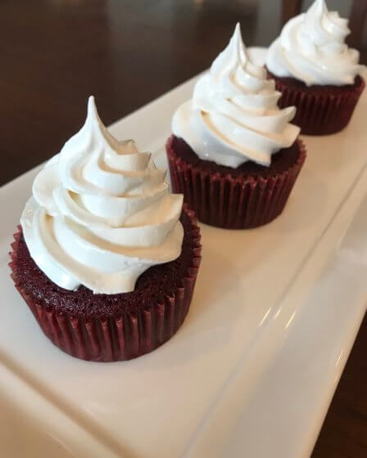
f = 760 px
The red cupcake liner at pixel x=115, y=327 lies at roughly 10.6 inches from the camera.
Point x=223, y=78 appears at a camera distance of 13.3 inches.
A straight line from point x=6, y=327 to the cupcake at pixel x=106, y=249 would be 2.4 inches long.
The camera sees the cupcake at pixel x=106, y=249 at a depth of 10.1 inches.
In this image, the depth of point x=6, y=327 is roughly 11.4 inches.
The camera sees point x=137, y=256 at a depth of 10.2 inches.
